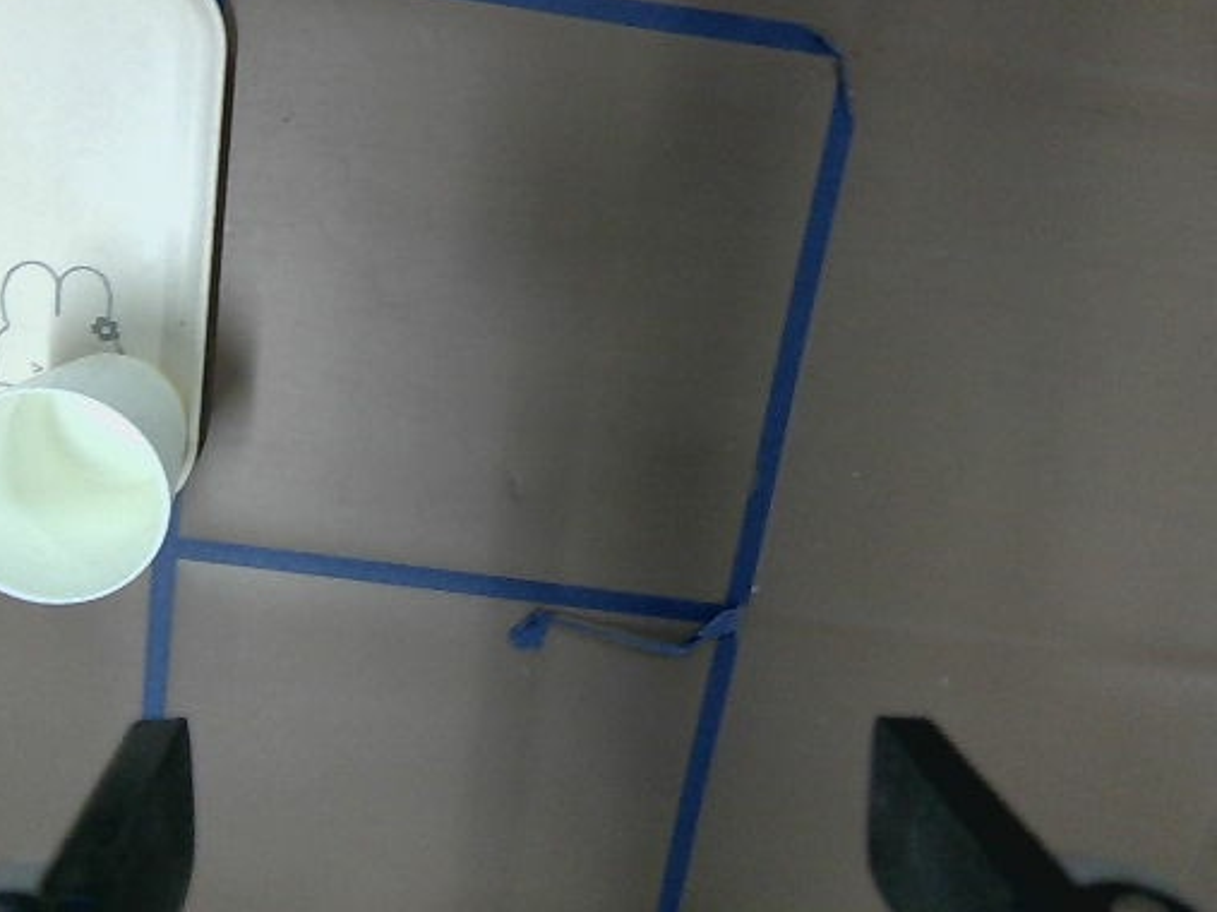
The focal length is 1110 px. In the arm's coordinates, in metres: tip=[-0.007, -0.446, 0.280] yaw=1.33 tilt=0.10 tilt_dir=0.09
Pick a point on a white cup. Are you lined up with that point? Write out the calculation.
White cup: at (56, 478)
Where the gripper would land: (468, 340)
Gap right in the image: about -0.164 m
Gap up in the image: about -0.050 m
Image right, in the arm's axes = (cos(yaw), sin(yaw)) = (cos(1.33), sin(1.33)) = (0.238, 0.971)
Image up, in the arm's axes = (-sin(yaw), cos(yaw)) = (-0.971, 0.238)
Move = gap right * image right + gap up * image up = -0.164 * (0.238, 0.971) + (-0.050) * (-0.971, 0.238) = (0.010, -0.171) m
Goal = tip + move = (-0.007, -0.446) + (0.010, -0.171) = (0.003, -0.617) m
Length of the move = sqrt(0.010^2 + (-0.171)^2) = 0.171 m
Lined up (within 0.02 m)? 0.171 >= 0.02, so no
